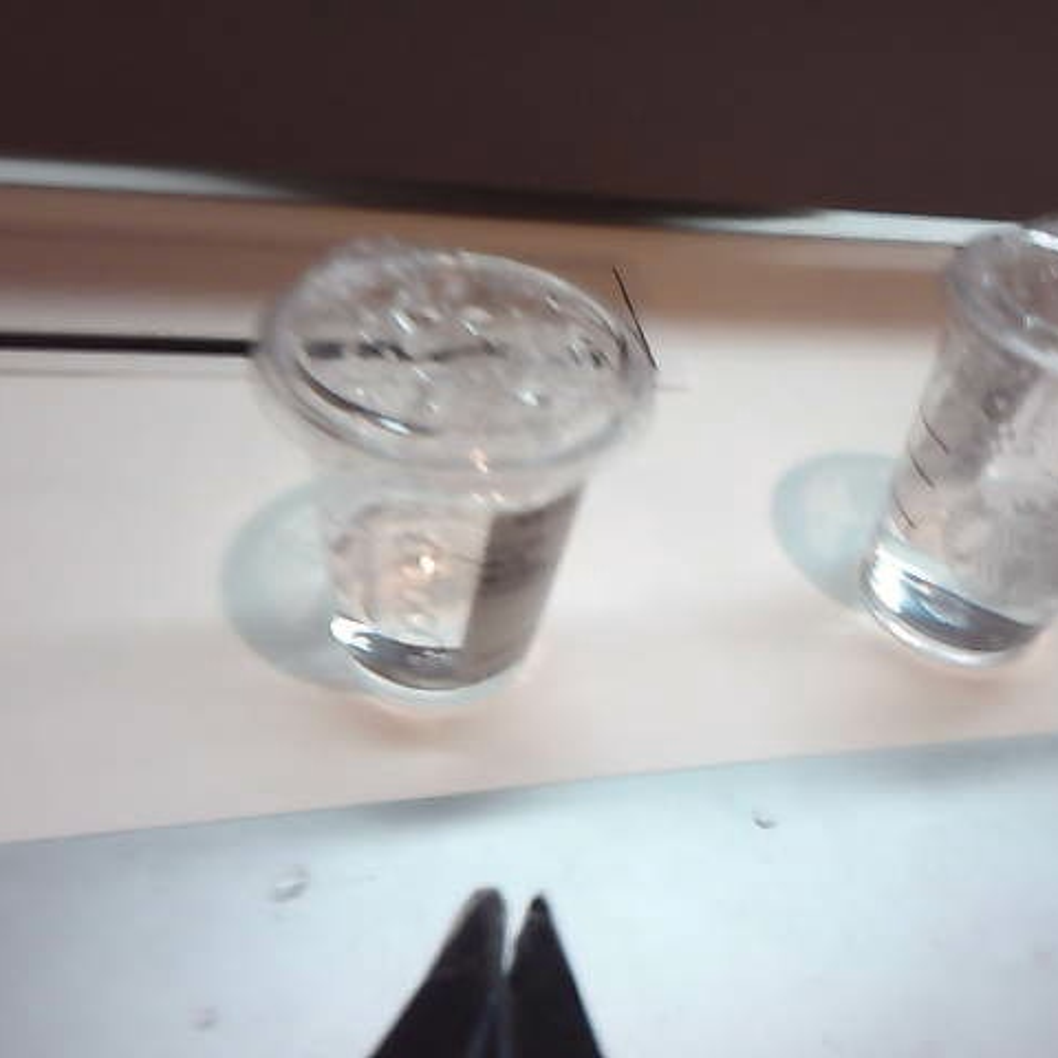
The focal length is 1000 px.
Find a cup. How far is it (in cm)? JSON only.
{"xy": [448, 472], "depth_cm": 22.1}
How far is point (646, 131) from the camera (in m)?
0.514
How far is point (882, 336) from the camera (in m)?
0.512
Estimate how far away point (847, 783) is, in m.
0.271
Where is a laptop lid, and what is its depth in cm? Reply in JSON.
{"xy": [594, 902], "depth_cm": 23.3}
